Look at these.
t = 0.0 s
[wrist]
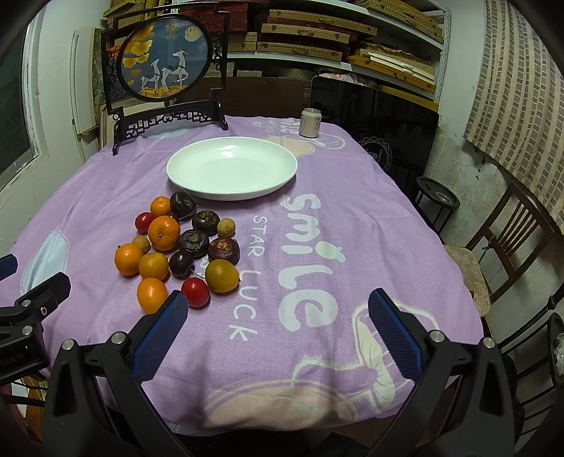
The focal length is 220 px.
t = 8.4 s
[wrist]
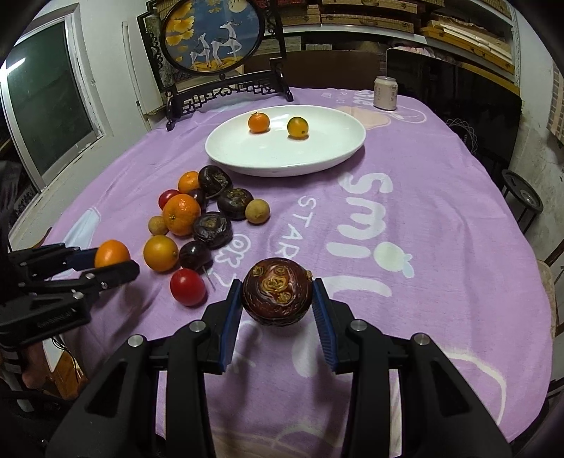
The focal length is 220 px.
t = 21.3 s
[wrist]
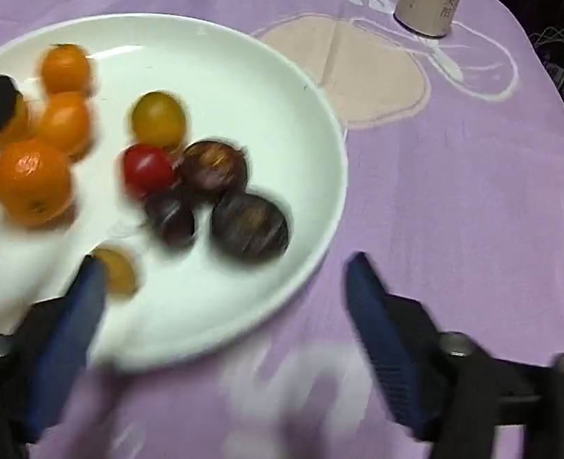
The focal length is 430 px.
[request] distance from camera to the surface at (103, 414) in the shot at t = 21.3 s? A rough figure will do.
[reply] 166 mm
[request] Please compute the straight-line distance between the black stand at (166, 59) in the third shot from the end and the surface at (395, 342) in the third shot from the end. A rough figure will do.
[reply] 774 mm
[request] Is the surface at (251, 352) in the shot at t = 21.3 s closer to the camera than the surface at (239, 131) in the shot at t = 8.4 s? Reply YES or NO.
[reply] YES
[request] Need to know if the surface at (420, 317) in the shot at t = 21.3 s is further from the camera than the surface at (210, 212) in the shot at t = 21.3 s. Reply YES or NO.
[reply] NO
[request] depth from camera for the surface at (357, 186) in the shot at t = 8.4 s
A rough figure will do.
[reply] 251 mm
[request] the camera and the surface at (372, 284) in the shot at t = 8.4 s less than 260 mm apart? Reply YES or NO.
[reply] YES
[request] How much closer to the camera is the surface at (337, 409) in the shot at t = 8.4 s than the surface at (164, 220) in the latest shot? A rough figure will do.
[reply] 98 mm
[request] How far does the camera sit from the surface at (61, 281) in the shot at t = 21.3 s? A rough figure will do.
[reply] 190 mm
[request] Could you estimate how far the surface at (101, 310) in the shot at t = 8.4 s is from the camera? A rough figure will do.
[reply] 163 mm
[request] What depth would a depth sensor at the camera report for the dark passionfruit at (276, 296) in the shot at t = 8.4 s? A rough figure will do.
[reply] 107 mm
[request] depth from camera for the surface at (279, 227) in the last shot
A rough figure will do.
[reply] 204 mm
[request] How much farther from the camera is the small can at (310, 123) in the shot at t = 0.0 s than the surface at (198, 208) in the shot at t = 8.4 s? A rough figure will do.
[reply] 385 mm
